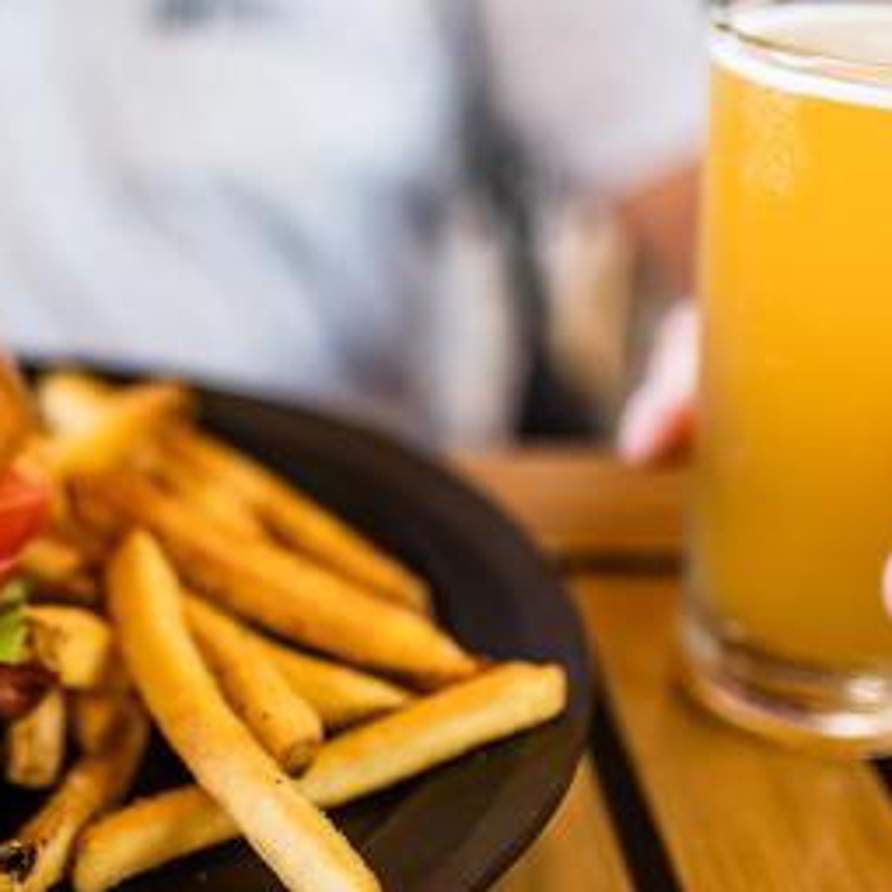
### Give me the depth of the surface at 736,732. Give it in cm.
approximately 49.1 centimeters

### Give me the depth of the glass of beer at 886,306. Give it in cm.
approximately 45.2 centimeters

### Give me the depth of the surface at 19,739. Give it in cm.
approximately 45.1 centimeters

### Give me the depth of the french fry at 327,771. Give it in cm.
approximately 43.0 centimeters

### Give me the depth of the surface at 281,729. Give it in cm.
approximately 43.2 centimeters

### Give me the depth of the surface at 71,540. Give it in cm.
approximately 50.3 centimeters

